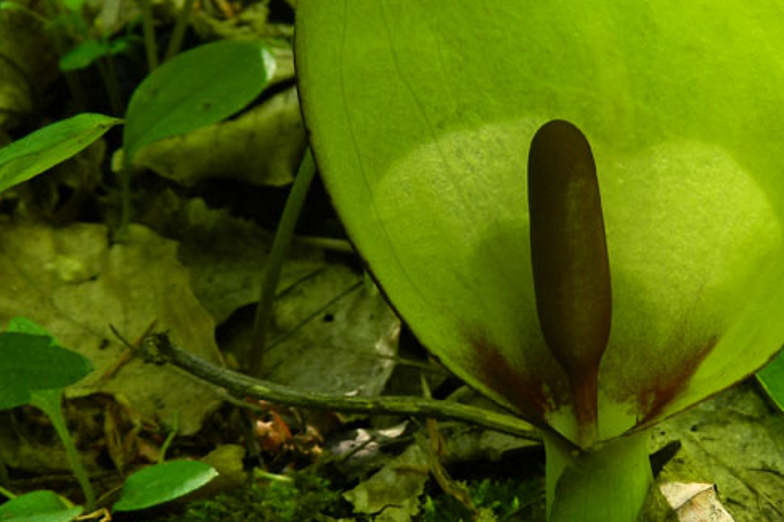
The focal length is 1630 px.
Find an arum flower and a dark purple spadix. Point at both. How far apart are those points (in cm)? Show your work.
Arum flower: pixel (558, 85), depth ≈ 24.7 cm
Dark purple spadix: pixel (571, 262), depth ≈ 23.5 cm
Offset in the image plane ≈ 2.8 cm
Depth offset = 24.7 - 23.5 = 1.2 cm
Distance = √(offset in the image plane² + depth offset²) = √(2.8² + 1.2²) = 3.0 cm
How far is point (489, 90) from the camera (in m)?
0.247
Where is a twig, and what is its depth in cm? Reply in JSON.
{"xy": [315, 400], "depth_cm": 29.5}
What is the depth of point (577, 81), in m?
0.246
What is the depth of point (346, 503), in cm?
31.4
